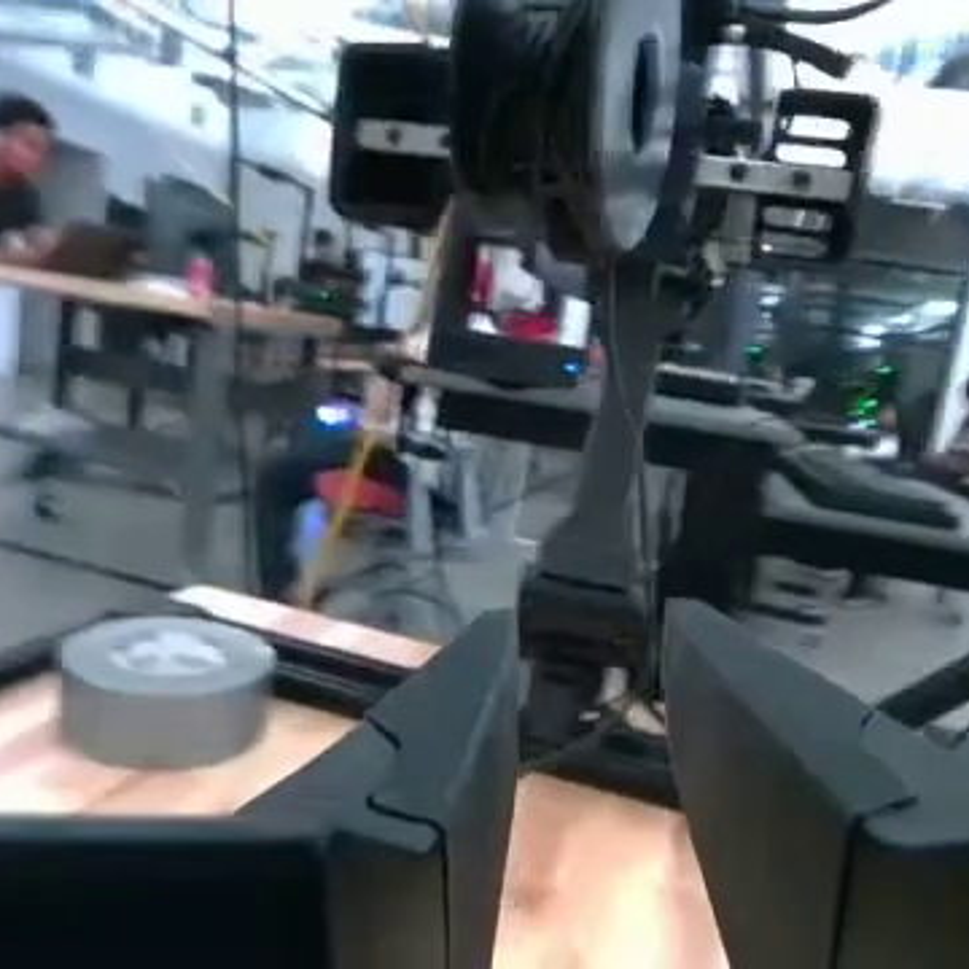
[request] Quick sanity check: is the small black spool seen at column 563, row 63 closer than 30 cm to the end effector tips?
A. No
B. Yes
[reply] B.
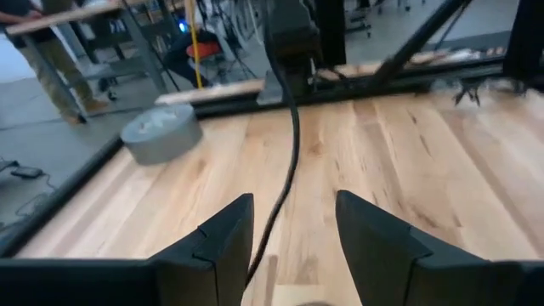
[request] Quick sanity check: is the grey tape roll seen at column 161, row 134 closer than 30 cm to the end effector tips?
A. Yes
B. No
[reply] B.
